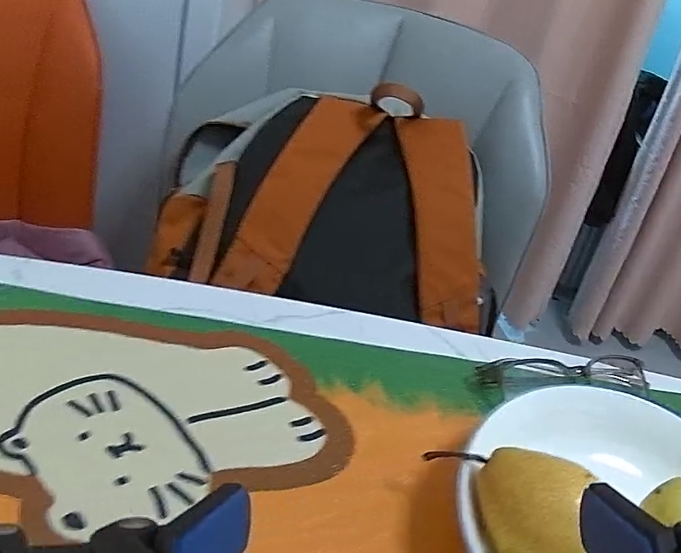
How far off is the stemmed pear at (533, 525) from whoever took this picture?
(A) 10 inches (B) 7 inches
A
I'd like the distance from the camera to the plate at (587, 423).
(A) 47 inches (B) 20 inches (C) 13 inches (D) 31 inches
C
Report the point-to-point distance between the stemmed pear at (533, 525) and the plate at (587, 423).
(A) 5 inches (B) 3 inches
A
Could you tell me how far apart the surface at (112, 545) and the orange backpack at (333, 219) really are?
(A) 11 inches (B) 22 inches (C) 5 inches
B
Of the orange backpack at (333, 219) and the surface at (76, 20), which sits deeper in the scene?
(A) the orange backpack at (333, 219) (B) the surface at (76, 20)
B
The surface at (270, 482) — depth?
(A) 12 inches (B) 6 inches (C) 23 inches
A
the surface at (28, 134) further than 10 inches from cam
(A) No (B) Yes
B
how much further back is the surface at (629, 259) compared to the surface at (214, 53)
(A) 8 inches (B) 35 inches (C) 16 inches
B
